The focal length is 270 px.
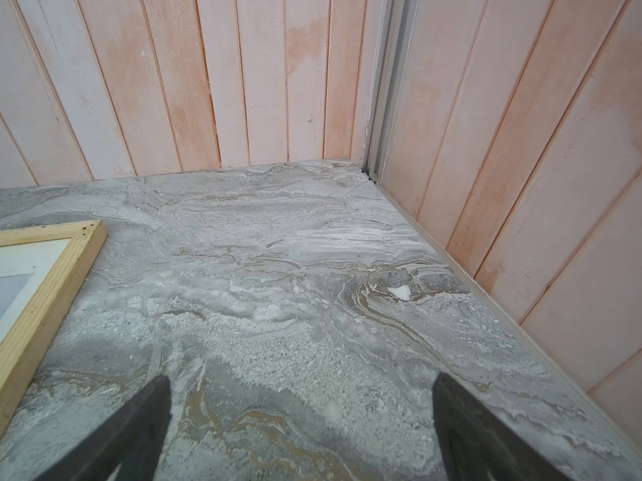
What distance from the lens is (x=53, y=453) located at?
0.153 meters

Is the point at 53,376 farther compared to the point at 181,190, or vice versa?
the point at 181,190

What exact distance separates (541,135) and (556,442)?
0.237 metres

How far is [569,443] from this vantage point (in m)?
0.186

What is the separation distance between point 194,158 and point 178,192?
0.258 feet

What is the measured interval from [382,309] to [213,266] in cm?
17.6

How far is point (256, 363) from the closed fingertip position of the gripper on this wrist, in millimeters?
125

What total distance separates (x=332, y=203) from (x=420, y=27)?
0.265 m

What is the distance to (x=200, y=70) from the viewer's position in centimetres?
37.8

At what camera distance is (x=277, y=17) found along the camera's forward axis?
1.226 feet

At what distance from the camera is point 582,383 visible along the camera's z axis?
26.7cm

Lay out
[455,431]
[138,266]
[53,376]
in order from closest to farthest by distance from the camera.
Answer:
1. [455,431]
2. [53,376]
3. [138,266]

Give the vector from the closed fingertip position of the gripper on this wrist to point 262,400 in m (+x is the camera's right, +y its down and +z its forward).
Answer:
(-0.033, 0.056, 0.092)

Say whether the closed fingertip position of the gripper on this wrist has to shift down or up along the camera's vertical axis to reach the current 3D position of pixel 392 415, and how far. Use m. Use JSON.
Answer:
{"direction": "down", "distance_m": 0.061}

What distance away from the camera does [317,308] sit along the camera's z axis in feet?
0.815

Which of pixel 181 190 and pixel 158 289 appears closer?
pixel 158 289

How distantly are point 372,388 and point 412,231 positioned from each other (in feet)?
0.663

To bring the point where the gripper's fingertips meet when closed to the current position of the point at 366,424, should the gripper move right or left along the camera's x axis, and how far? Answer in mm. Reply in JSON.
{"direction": "right", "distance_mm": 38}

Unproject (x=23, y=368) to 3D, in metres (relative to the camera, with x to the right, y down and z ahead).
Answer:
(-0.211, 0.086, 0.175)

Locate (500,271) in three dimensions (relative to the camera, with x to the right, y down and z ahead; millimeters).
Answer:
(205, 34, 329)

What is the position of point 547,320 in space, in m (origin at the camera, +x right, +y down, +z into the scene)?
(0.224, 0.074, 0.287)

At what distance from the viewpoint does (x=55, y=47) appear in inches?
12.42

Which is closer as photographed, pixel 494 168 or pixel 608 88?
pixel 608 88

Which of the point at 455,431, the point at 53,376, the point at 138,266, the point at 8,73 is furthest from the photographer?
the point at 8,73

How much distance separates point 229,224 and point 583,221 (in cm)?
35.4

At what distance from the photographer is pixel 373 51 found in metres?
0.437

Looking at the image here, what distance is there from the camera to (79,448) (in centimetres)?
6.1
